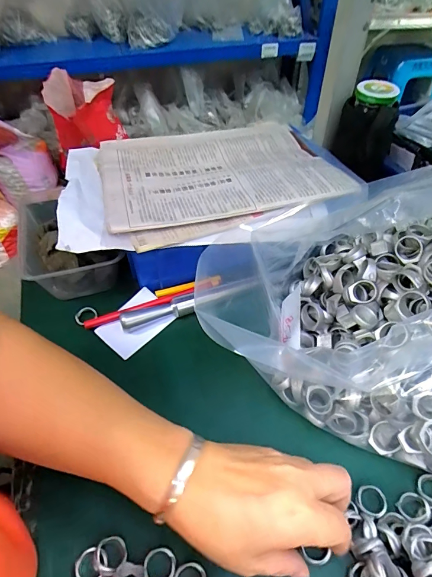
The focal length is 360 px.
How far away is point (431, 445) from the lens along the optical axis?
0.288 meters

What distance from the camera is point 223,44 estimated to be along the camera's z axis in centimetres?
153.7

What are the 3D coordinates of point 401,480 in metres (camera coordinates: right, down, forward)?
(0.156, 0.161, 0.306)

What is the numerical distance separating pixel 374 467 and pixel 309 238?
0.229 metres

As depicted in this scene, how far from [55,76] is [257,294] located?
6.702 feet

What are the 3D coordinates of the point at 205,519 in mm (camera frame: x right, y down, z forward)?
(-6, 134, 210)

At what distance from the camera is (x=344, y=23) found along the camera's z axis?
16.03 inches

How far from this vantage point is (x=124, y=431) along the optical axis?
0.239 m

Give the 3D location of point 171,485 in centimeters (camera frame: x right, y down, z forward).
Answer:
(-2.7, 11.8, 21.8)

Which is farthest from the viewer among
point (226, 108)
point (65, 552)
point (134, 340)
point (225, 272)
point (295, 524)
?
point (226, 108)

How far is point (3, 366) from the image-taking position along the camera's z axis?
248mm

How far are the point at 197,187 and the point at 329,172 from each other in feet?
0.501

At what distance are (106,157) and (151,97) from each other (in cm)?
149.5

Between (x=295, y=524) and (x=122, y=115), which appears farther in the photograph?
(x=122, y=115)

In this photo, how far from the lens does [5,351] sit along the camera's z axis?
255 mm

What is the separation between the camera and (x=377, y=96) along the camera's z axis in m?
0.416

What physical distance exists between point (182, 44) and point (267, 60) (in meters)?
0.393

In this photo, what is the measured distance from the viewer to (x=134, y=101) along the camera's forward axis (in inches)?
70.70

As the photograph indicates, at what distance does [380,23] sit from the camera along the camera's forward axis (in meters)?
1.406

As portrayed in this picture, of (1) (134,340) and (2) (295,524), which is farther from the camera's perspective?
(1) (134,340)

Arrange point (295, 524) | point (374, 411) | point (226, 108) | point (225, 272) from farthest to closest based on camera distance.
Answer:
1. point (226, 108)
2. point (225, 272)
3. point (374, 411)
4. point (295, 524)

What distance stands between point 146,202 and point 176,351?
16.5cm

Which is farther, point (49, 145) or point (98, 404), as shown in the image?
point (49, 145)
